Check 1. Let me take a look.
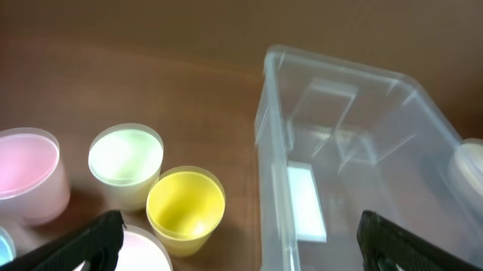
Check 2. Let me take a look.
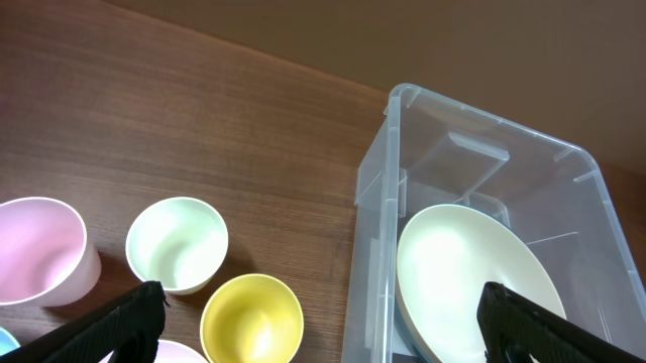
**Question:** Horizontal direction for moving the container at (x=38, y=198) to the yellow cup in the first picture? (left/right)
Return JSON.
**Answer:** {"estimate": "right"}

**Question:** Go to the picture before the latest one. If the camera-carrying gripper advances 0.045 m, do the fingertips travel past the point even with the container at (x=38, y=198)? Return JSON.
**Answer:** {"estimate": false}

